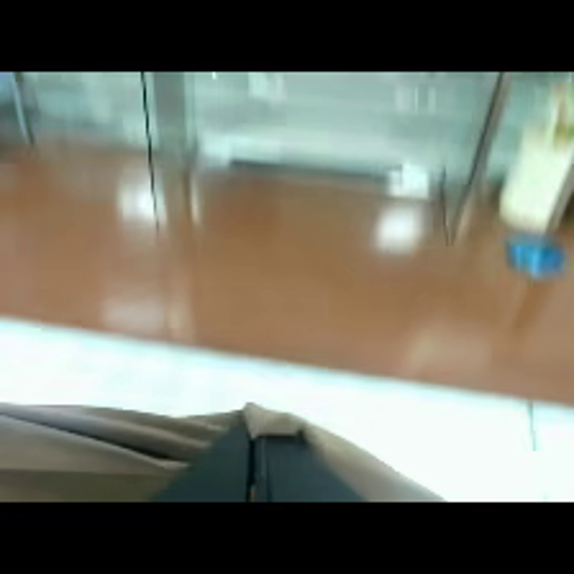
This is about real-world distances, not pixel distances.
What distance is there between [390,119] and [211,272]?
1.446 ft

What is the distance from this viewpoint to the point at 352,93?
106.1 cm

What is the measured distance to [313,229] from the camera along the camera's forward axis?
109.7 centimetres

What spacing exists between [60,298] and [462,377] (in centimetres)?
64.9

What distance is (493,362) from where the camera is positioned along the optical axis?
880 millimetres

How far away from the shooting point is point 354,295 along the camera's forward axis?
0.973 m

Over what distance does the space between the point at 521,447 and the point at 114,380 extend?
594 millimetres

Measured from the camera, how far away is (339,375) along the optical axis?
35.55 inches

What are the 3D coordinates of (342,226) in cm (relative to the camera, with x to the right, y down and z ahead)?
(17.5, -17.4, 110.5)

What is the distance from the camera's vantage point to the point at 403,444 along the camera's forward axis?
0.815 metres

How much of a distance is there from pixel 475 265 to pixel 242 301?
0.416m

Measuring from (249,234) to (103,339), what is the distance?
332 mm

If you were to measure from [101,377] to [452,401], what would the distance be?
20.81 inches

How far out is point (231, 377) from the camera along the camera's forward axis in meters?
0.901

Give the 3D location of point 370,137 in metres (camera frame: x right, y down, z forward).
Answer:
(0.230, -0.345, 1.115)

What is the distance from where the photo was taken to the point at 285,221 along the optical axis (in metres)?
1.115

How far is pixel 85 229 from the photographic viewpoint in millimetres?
1099

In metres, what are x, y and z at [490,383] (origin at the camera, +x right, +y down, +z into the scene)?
(0.351, 0.093, 0.854)
